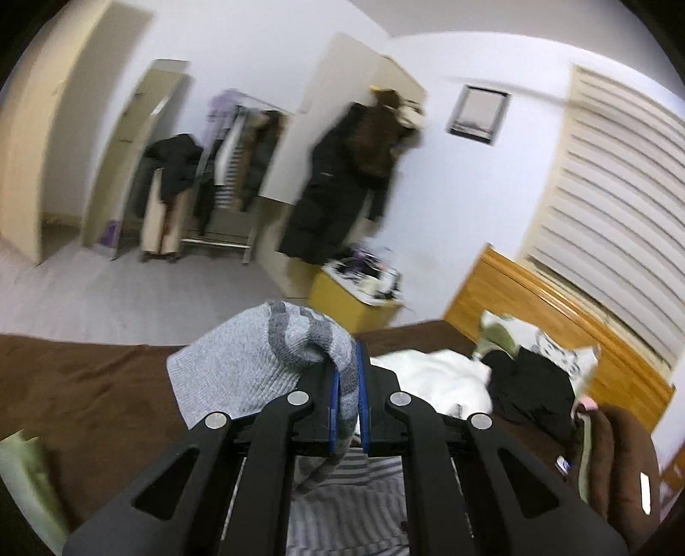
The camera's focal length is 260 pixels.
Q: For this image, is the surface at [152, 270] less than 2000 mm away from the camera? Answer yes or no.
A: yes
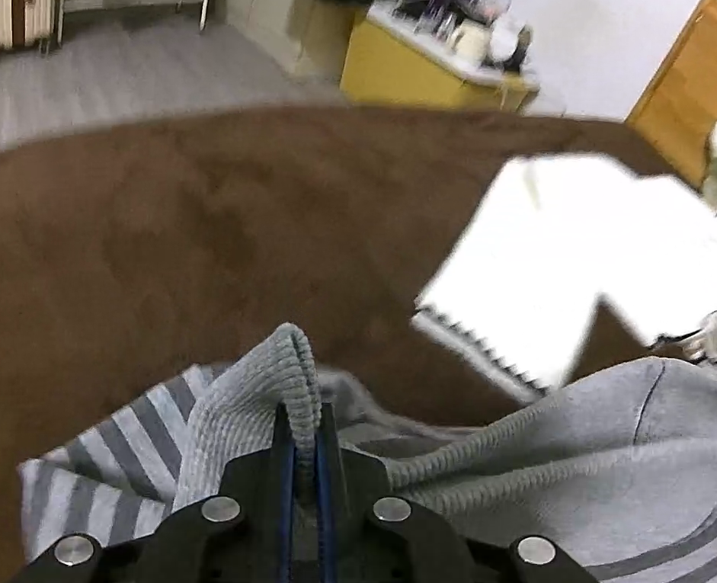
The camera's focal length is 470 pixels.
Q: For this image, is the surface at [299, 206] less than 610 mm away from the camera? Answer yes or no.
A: yes
